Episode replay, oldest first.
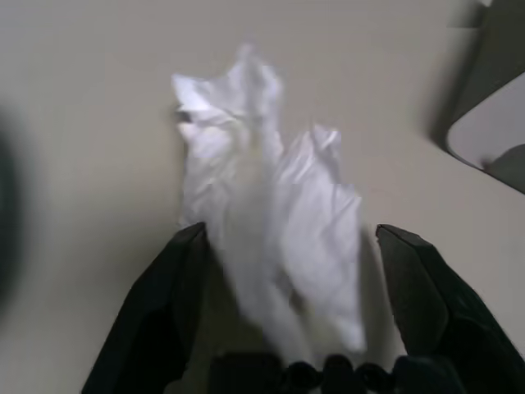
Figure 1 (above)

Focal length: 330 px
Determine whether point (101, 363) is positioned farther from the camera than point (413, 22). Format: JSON {"result": false}
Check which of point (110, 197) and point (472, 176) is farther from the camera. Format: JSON {"result": "point (472, 176)"}
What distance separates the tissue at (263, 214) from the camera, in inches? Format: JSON {"result_in": 4.7}
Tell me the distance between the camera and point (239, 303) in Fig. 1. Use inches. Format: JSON {"result_in": 4.5}
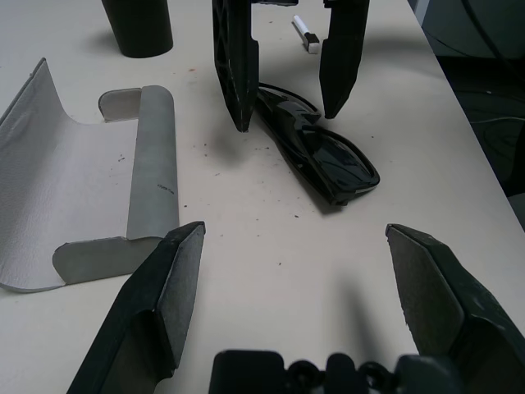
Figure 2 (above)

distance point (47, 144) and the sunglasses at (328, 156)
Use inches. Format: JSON {"result_in": 7.2}
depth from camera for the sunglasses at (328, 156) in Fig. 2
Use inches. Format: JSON {"result_in": 7.8}
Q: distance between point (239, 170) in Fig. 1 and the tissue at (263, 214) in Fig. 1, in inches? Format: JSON {"result_in": 0.9}
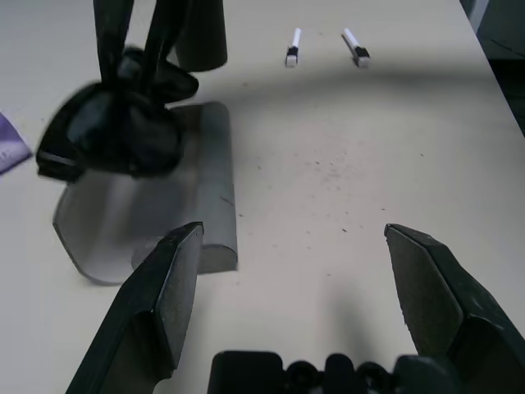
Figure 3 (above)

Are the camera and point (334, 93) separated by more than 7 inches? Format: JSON {"result": true}
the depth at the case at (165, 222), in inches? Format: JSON {"result_in": 7.9}
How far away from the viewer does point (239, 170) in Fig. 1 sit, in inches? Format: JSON {"result_in": 5.1}
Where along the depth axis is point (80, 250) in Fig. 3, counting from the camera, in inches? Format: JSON {"result_in": 6.5}
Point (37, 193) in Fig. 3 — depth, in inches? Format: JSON {"result_in": 9.3}
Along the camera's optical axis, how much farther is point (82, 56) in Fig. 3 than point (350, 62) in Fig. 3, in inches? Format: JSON {"result_in": 2.9}
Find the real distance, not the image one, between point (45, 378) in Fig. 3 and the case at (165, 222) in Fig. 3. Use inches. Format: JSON {"result_in": 3.7}
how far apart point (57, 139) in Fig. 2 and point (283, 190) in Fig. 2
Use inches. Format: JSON {"result_in": 6.5}
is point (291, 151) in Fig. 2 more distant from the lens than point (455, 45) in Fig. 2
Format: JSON {"result": false}
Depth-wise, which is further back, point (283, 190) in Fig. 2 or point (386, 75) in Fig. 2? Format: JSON {"result": "point (386, 75) in Fig. 2"}
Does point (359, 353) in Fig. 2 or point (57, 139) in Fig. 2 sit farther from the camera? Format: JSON {"result": "point (57, 139) in Fig. 2"}
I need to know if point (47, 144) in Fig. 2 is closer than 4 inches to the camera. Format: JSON {"result": false}
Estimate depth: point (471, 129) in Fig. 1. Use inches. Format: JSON {"result_in": 5.8}
